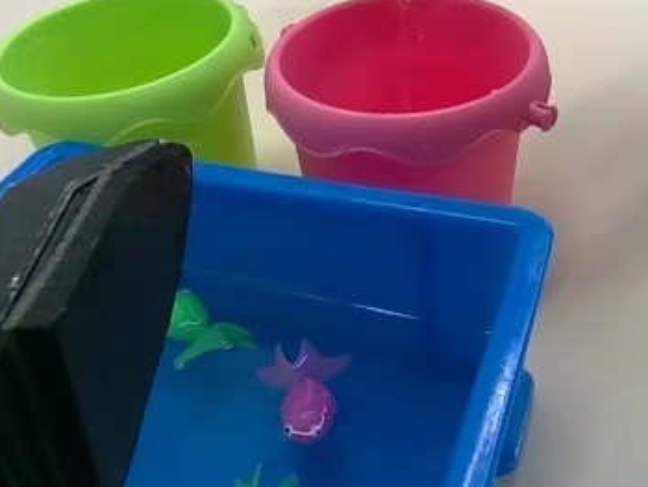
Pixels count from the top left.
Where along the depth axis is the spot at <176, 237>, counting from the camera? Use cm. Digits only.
9
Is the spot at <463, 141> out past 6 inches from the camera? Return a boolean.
True
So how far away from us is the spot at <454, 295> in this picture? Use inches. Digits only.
9
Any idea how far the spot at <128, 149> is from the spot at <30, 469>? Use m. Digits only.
0.03
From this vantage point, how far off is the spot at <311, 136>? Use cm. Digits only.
25
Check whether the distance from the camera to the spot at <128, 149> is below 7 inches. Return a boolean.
True
